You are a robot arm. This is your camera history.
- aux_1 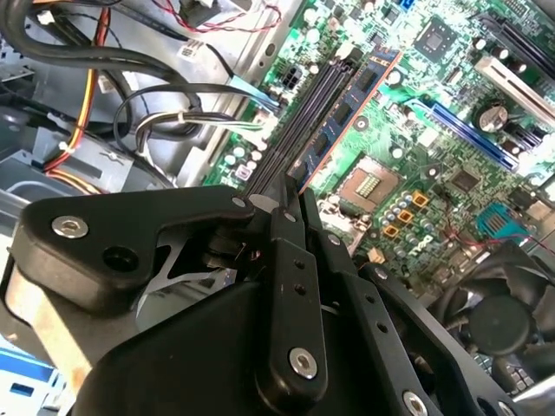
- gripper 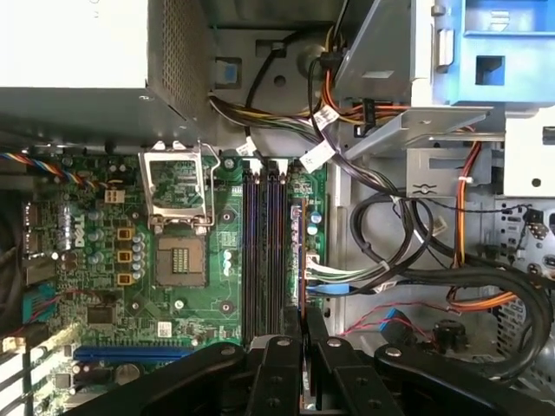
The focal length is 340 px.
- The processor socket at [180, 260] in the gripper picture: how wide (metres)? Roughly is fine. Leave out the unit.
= 0.04
